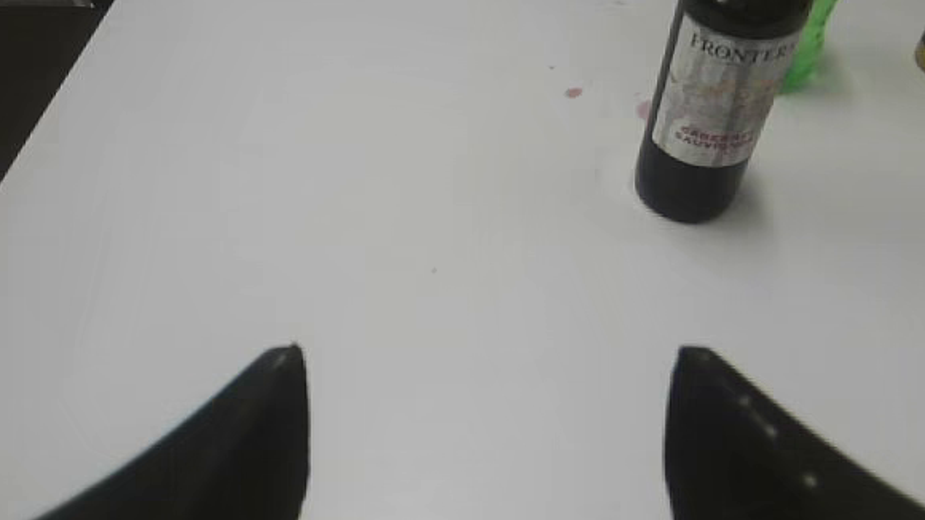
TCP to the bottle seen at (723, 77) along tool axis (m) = 0.268
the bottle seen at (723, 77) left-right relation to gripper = right
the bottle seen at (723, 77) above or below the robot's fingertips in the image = above
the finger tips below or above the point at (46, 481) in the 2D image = above
